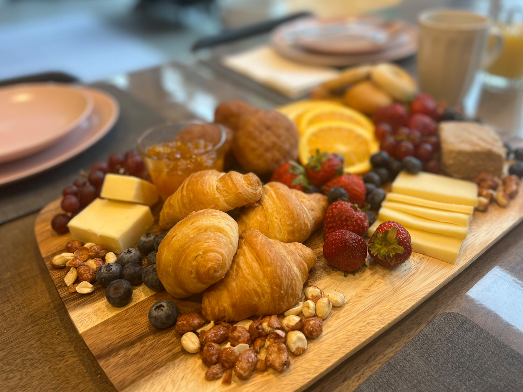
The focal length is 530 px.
To pick up the golden croissant near (x=259, y=279), how wide is it across? Give it in cm. Number only. -> 5.3
Could you work out the distance between the glass bowl of jam near (x=181, y=152) and the sliced yellow cheese near (x=429, y=203)? Give it in cm. Number only. -> 20.9
The ceramic coffee mug near (x=453, y=52) width? Give it in cm. Number only. -> 8.1
Say how far the white napkin near (x=278, y=71) is from the golden croissant near (x=259, y=279). Give it in cm. Number only. -> 39.2
Determine the length of the sliced yellow cheese near (x=429, y=203). Give it in cm. Number only. -> 6.9
